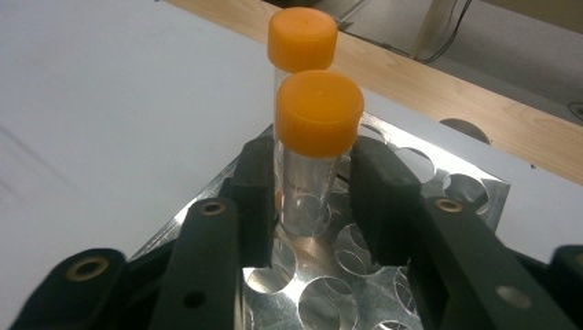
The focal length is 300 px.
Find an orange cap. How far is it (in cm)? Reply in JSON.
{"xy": [303, 32], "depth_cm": 8.4}
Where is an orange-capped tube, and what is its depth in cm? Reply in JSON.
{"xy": [321, 99], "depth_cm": 6.1}
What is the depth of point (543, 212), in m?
0.207
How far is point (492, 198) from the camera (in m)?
0.122
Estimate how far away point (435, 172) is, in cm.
12.8
